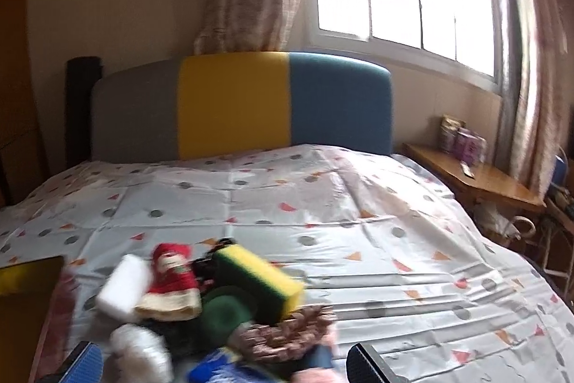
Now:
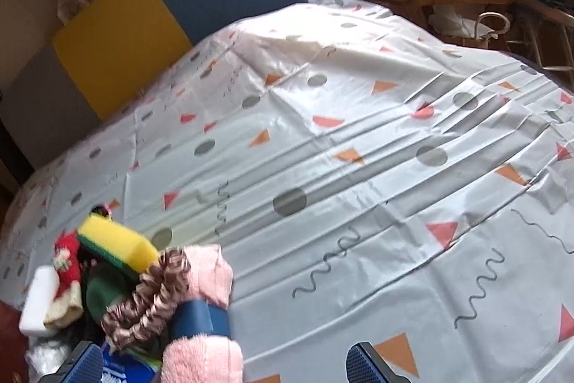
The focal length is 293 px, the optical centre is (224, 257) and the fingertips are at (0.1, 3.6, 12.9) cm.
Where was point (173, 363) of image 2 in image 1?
[312, 382]
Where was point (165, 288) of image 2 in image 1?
[318, 329]
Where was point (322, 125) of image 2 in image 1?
[398, 267]
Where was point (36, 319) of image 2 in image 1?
[121, 299]
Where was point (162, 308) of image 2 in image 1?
[310, 342]
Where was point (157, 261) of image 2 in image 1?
[307, 308]
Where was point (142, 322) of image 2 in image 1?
[289, 347]
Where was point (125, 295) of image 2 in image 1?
[257, 321]
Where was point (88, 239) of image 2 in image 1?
[241, 264]
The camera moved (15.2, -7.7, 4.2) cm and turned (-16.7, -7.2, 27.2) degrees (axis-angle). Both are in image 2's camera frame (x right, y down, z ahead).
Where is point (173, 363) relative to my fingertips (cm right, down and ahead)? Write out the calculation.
Same point in image 1: (312, 382)
Lens distortion: too large to triangulate
Depth ≈ 17.3 cm
Right of the camera ≈ -3.1 cm
Down from the camera ≈ 6.6 cm
Offset = (right, down, depth) - fingertips = (-3.1, 6.6, 17.3) - (0.1, 3.6, 12.9) = (-3.2, 3.0, 4.4) cm
Between the fingers? no
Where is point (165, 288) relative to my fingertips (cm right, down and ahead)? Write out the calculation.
Same point in image 1: (318, 329)
Lens distortion: small
Without the rotation = (318, 329) rotated by (16.7, 7.2, -27.2) degrees = (362, 185)
Shift in x = 362 - 165 = 197 px
Pixels from centre = 362 - 224 = 138 px
Depth = (focal length · move right - pixels from centre · move ahead) / shift = (293 · 15.2 - 138 · 4.2) / 197 = (4453.6 - 579.6) / 197 = 3874 / 197 = 19.7 cm
Right of the camera = (x - centre x) · depth / focal length = (165 - 224) · 19.7 / 293 = -4.0 cm
Down from the camera = (y - centre y) · depth / focal length = (288 - 257) · 19.7 / 293 = 2.1 cm
Offset = (right, down, depth) - fingertips = (-4.0, 2.1, 19.7) - (0.1, 3.6, 12.9) = (-4.1, -1.5, 6.8) cm
Between the fingers? no
